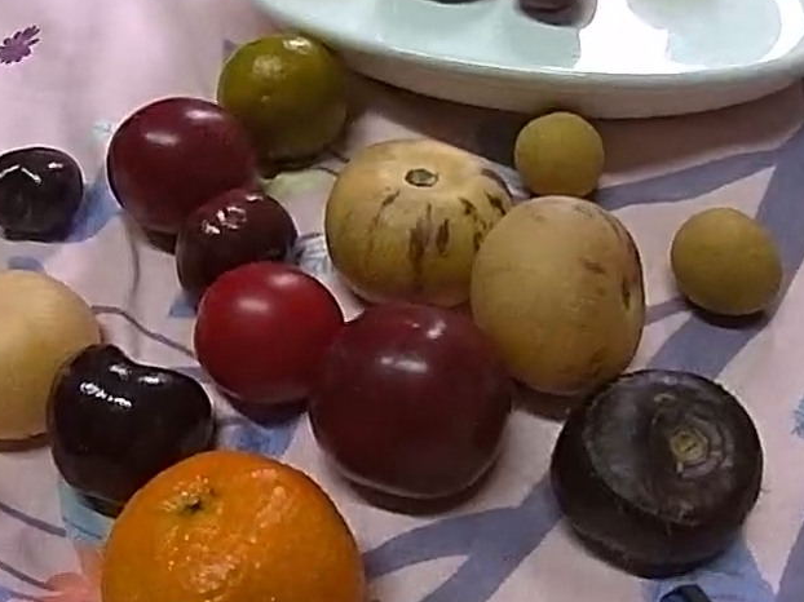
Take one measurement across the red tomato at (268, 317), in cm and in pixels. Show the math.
Physical span ≈ 3.2 cm
Endpoints: (231, 397), (293, 267)
Span in pixels = √((293 − 231)² + (397 − 267)²) = 144 px
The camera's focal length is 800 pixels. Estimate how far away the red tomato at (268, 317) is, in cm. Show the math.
Depth = focal length × physical span ÷ span in pixels = 800 × 3.2 ÷ 144 = 17.8 cm
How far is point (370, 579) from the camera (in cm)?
15.3
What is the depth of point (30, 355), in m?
0.17
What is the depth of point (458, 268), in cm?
17.3
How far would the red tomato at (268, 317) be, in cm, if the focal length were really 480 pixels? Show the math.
Depth = focal length × physical span ÷ span in pixels = 480 × 3.2 ÷ 144 = 10.7 cm
